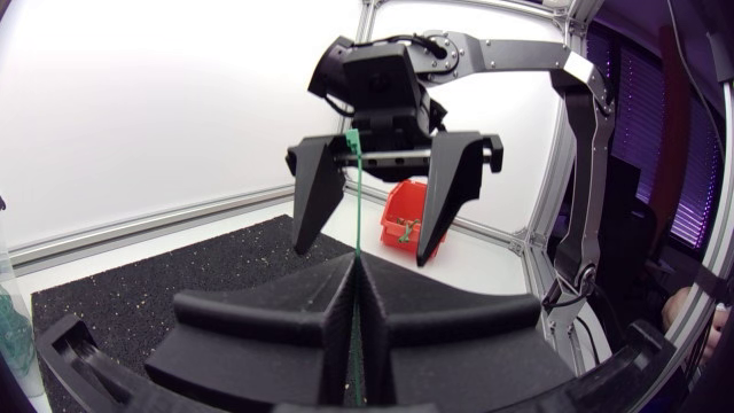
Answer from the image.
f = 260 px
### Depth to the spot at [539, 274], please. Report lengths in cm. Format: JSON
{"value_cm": 47.2}

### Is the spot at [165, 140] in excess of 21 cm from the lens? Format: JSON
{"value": true}

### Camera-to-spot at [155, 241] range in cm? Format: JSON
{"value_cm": 38.5}

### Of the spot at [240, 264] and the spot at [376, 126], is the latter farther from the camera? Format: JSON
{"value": false}

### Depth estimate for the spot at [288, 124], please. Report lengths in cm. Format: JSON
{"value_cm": 71.9}

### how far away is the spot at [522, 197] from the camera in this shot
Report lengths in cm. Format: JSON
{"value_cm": 68.2}

